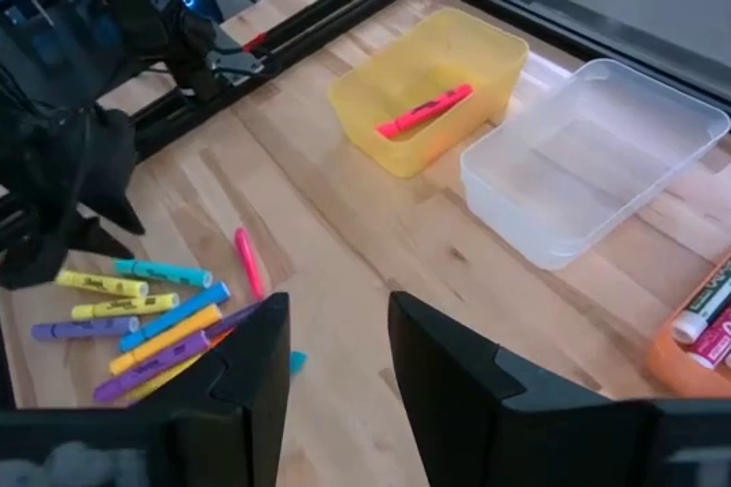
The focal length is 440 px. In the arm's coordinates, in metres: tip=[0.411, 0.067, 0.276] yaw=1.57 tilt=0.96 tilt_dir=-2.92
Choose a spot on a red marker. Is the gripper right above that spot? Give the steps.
Red marker: pixel (412, 117)
Spot straight below the gripper: (429, 453)
Offset right in the image ≈ 0.030 m (measured parallel to the ground, though from here the point appears left of the landing spot)
Offset up in the image ≈ 0.339 m
Image right, in the arm's axes = (cos(yaw), sin(yaw)) = (cos(1.57), sin(1.57)) = (0.001, 1.000)
Image up, in the arm's axes = (-sin(yaw), cos(yaw)) = (-1.000, 0.001)
Move = offset right · image right + offset up · image up = 0.030 · (0.001, 1.000) + 0.339 · (-1.000, 0.001) = (-0.339, 0.030) m
Goal = tip + move = (0.411, 0.067) + (-0.339, 0.030) = (0.072, 0.097) m
Distance to move = √((-0.339)² + 0.030²) = 0.340 m
Lined up (within 0.02 m)? 0.340 ≥ 0.02, so no
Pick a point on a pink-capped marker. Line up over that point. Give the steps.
Pink-capped marker: pixel (241, 237)
Spot straight below the gripper: (429, 453)
Offset right in the image ≈ -0.168 m
Offset up in the image ≈ 0.217 m
Image right, in the arm's axes = (cos(yaw), sin(yaw)) = (cos(1.57), sin(1.57)) = (0.001, 1.000)
Image up, in the arm's axes = (-sin(yaw), cos(yaw)) = (-1.000, 0.001)
Move = offset right · image right + offset up · image up = -0.168 · (0.001, 1.000) + 0.217 · (-1.000, 0.001) = (-0.217, -0.168) m
Goal = tip + move = (0.411, 0.067) + (-0.217, -0.168) = (0.194, -0.101) m
Distance to move = √((-0.217)² + (-0.168)²) = 0.274 m
Already lined up (within 0.02 m)? 0.274 ≥ 0.02, so no
